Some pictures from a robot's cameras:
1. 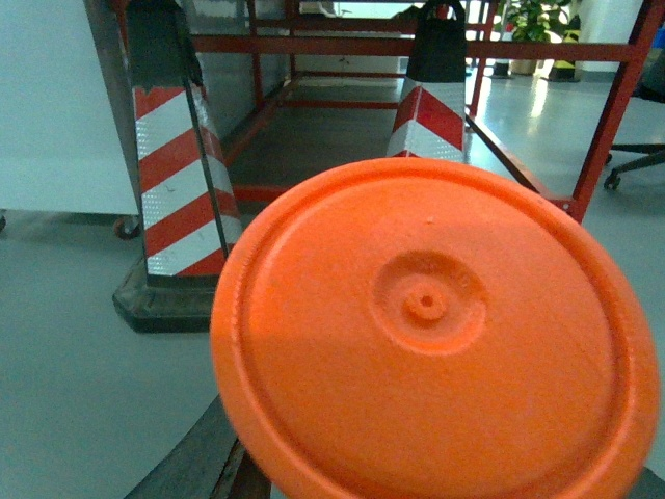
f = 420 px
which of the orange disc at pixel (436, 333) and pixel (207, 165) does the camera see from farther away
Pixel (207, 165)
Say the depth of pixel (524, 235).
69 millimeters
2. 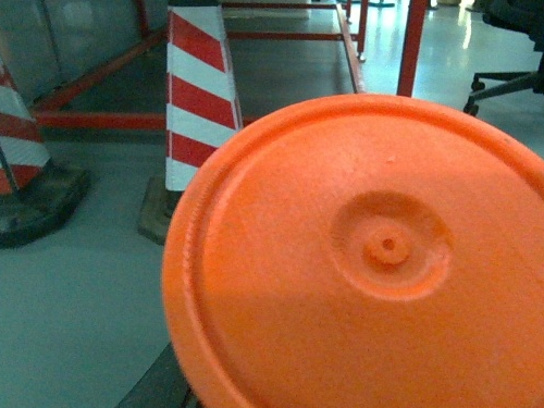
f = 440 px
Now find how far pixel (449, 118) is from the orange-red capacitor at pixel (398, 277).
26 millimeters
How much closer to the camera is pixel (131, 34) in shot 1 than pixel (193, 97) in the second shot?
239 millimeters
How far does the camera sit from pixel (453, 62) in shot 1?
820 millimeters
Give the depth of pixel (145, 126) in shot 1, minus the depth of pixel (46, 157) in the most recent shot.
-389 millimeters
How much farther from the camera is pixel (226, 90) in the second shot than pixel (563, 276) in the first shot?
934 millimeters
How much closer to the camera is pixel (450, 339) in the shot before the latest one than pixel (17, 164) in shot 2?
1019 millimeters
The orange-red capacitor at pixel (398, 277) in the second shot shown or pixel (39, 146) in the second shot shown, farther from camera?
Pixel (39, 146) in the second shot shown
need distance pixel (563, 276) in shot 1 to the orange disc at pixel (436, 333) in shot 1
22 millimeters
